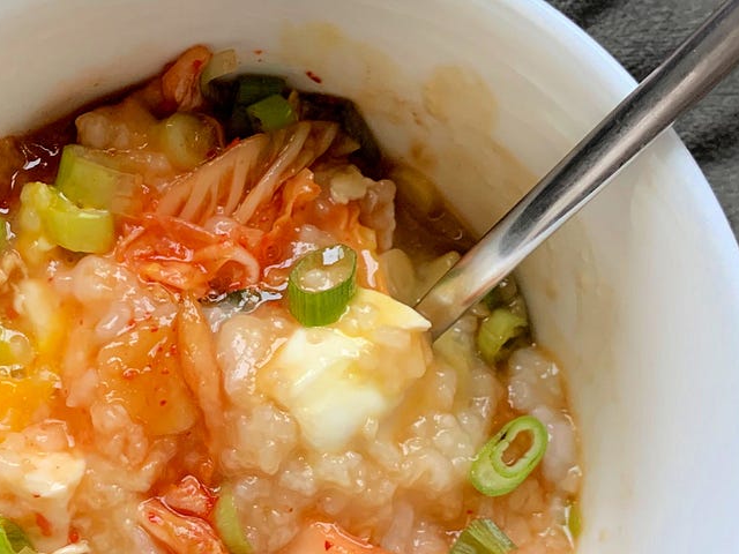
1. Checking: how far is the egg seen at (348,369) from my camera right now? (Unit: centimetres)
Its depth is about 26.3cm.
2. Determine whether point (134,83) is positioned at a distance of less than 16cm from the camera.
No
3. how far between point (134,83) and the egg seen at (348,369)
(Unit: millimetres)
It's about 61mm.
